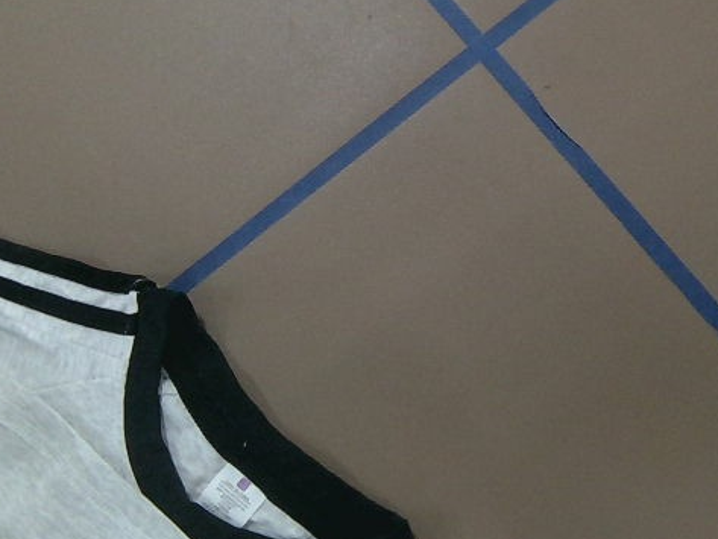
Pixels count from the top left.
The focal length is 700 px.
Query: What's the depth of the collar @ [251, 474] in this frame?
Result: About 33.8 cm from the camera.
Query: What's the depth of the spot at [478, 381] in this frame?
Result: About 33.1 cm from the camera.
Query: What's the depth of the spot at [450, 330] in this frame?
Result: About 33.8 cm from the camera.
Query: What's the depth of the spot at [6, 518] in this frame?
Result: About 35.4 cm from the camera.
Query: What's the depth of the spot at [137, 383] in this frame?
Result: About 35.5 cm from the camera.
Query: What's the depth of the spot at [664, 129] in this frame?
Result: About 34.0 cm from the camera.
